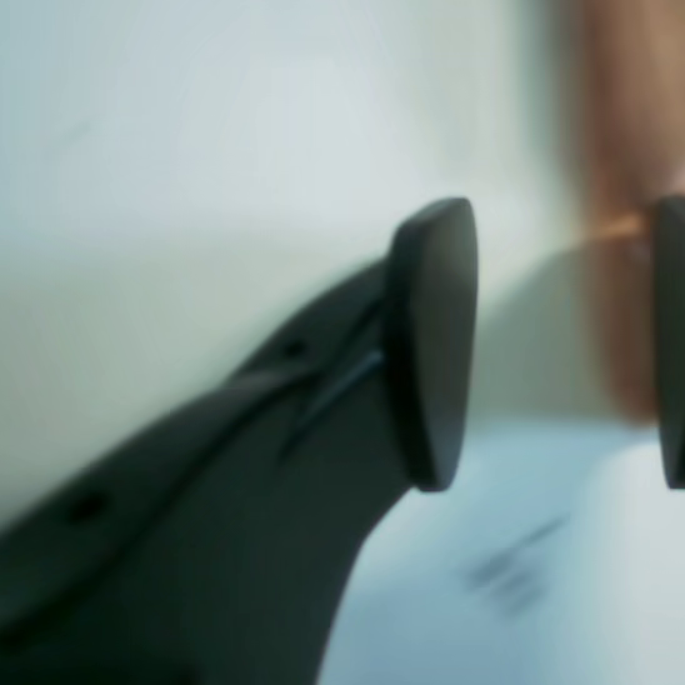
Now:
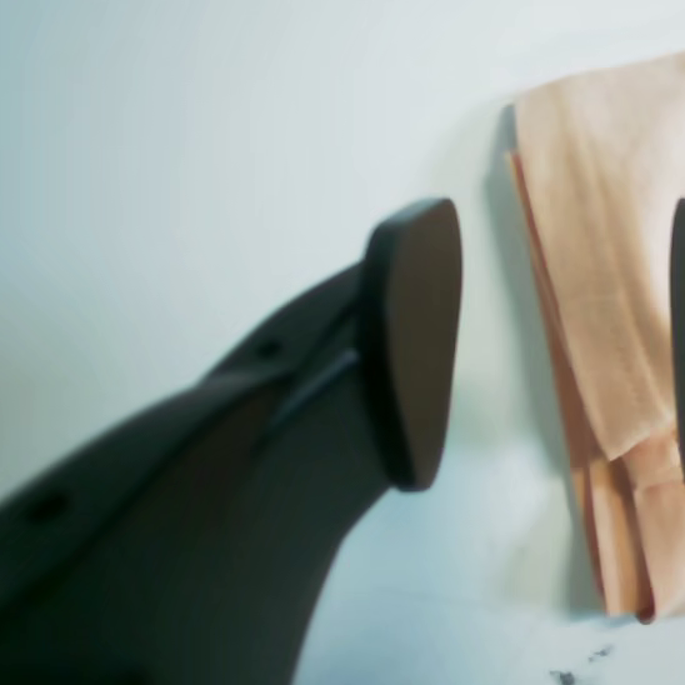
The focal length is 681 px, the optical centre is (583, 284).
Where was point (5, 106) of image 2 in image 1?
out of view
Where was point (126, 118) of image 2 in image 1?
out of view
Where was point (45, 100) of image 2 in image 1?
out of view
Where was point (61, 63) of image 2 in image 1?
out of view
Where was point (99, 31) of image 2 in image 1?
out of view
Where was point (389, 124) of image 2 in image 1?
out of view
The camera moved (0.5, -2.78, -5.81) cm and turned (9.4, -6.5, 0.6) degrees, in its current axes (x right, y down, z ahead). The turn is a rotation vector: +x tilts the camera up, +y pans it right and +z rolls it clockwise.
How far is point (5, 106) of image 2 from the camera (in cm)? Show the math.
Same point in image 1: out of view, so can't triangulate
Estimated depth ≈ 23.6 cm
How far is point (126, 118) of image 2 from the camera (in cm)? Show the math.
Same point in image 1: out of view, so can't triangulate
Estimated depth ≈ 22.5 cm
